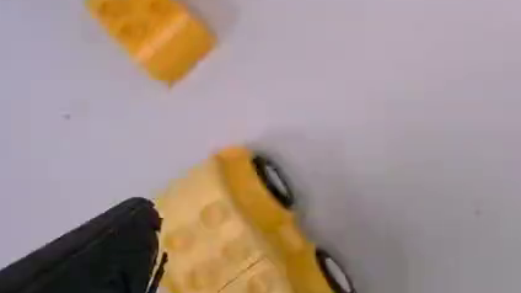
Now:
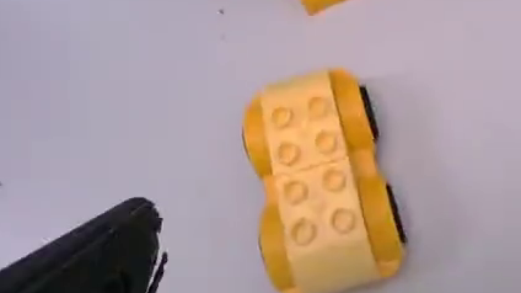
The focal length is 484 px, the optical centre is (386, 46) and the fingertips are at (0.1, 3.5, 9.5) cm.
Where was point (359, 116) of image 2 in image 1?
[262, 194]
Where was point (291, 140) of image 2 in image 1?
[198, 264]
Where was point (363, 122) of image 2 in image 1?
[269, 200]
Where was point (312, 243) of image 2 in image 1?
out of view
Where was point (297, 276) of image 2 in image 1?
out of view
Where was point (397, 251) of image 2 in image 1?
out of view
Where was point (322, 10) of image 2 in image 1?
[179, 79]
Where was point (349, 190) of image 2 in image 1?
[278, 289]
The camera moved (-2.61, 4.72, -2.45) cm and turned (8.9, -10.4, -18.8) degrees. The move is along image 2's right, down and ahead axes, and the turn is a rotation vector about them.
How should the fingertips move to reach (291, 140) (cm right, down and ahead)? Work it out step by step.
In image 1: (198, 264)
Lens distortion: small
Without the rotation = (198, 264) rotated by (-8.9, 10.4, 18.8) degrees = (211, 281)
Parallax in y = 281 - 140 = 141 px
Pixels from centre = 281 - 46 = 235 px
Depth = (focal length * move down - pixels from centre * move ahead) / parallax = (484 * 4.72 - 235 * (-2.45)) / 141 = (2284.48 - (-575.75)) / 141 = 2860.23 / 141 = 20.3 cm
Right of the camera = (x - centre x) * depth / focal length = (291 - 386) * 20.3 / 484 = -4.0 cm
Down from the camera = (y - centre y) * depth / focal length = (140 - 46) * 20.3 / 484 = 3.9 cm
Offset = (right, down, depth) - fingertips = (-4.0, 3.9, 20.3) - (0.1, 3.5, 9.5) = (-4.1, 0.4, 10.8) cm
If I closed now, would that point be between the fingertips? no
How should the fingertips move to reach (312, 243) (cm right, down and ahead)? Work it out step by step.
In image 1: out of view, so can't triangulate
Estimated depth: about 18.6 cm
Right of the camera = (x - centre x) * depth / focal length = (312 - 386) * 18.6 / 484 = -2.8 cm
Down from the camera = (y - centre y) * depth / focal length = (243 - 46) * 18.6 / 484 = 7.6 cm
Offset = (right, down, depth) - fingertips = (-2.8, 7.6, 18.6) - (0.1, 3.5, 9.5) = (-2.9, 4.1, 9.1) cm
If I closed now, would that point be between the fingertips? no
